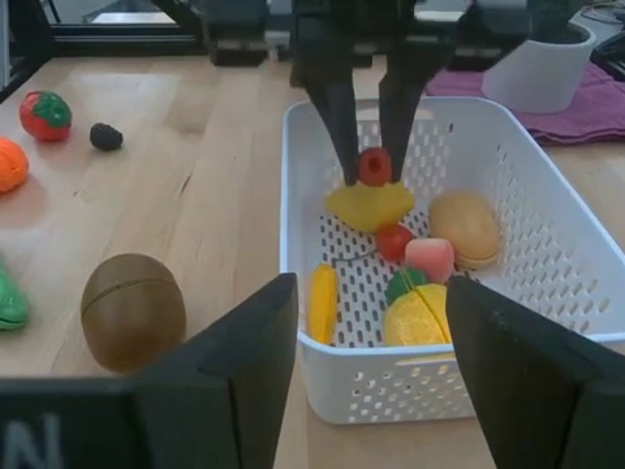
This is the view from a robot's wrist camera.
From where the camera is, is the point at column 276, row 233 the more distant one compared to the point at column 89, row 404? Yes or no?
Yes.

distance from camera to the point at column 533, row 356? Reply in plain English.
Estimated at 6.5 centimeters.

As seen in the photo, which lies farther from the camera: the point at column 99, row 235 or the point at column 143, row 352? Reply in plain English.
Looks like the point at column 99, row 235.

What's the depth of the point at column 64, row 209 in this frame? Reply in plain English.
It's about 34.2 centimeters away.

